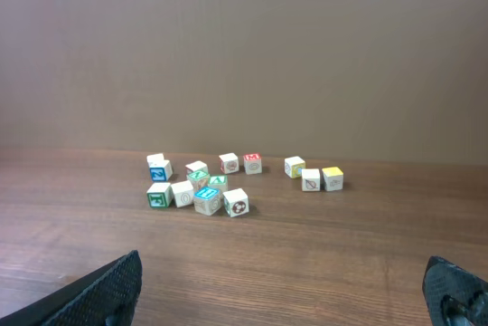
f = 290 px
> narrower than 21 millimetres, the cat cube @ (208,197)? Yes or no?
No
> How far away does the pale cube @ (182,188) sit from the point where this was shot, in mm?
About 467 millimetres
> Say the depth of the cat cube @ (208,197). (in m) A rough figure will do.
About 0.44 metres
